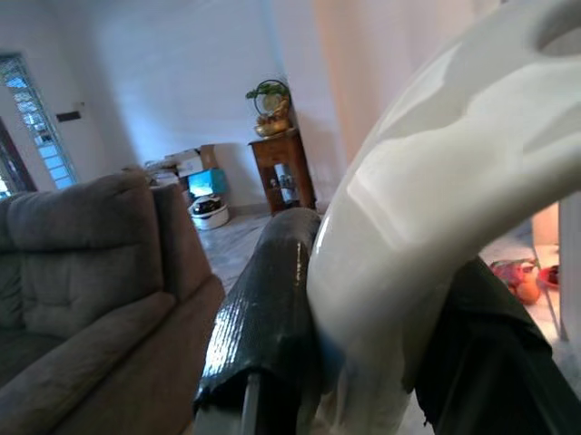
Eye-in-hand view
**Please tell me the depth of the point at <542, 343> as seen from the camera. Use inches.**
about 2.5 in

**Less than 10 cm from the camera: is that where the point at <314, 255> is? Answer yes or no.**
yes

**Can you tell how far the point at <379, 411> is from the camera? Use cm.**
about 7.2 cm

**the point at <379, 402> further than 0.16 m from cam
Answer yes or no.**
no

